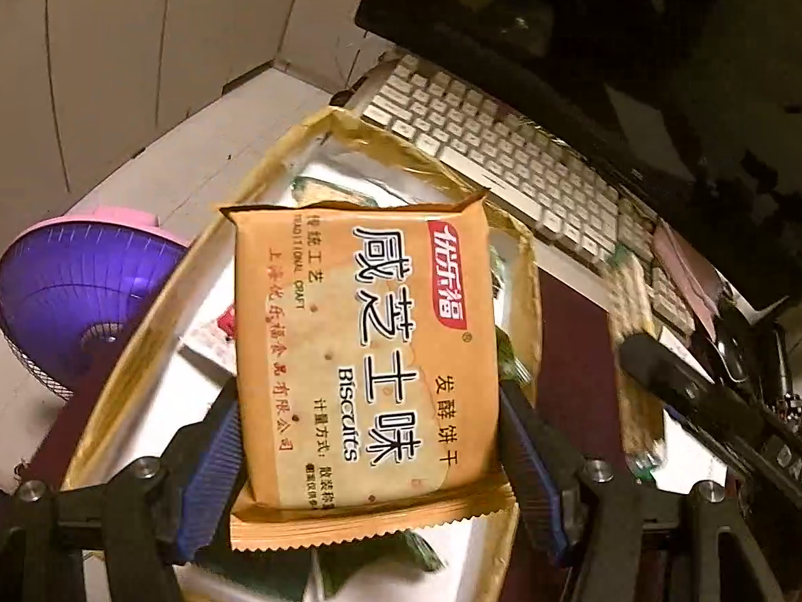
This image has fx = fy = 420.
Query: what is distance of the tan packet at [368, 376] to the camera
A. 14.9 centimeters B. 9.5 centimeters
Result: B
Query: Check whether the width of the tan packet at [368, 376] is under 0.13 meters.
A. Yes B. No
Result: A
